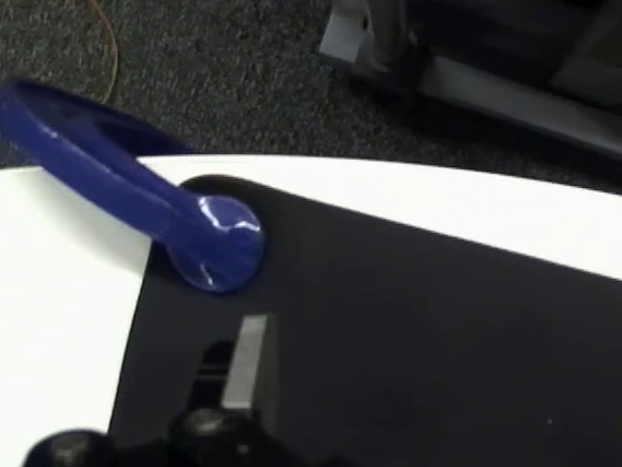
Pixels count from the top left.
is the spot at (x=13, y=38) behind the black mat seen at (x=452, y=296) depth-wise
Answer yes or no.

Yes

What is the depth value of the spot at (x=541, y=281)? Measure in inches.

About 8.9 inches

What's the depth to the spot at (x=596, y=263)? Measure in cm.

About 22.4 centimeters

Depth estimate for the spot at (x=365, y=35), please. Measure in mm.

About 880 millimeters

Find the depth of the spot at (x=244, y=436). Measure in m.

About 0.110 meters

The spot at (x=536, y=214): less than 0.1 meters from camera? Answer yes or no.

No

